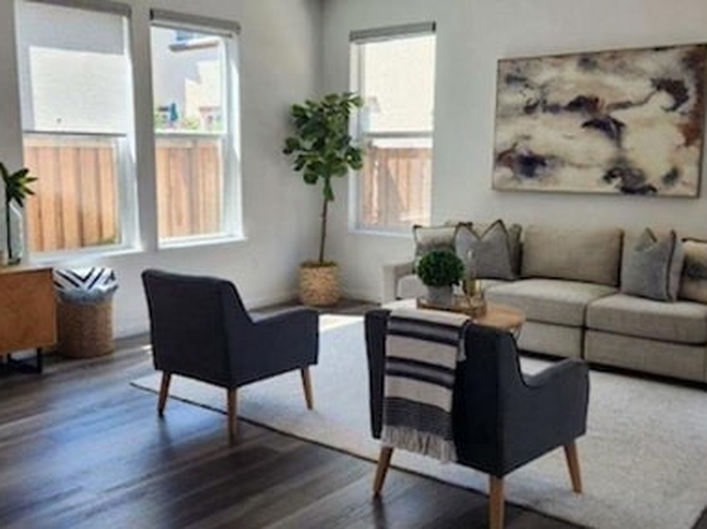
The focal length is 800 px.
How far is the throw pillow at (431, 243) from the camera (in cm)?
585.9
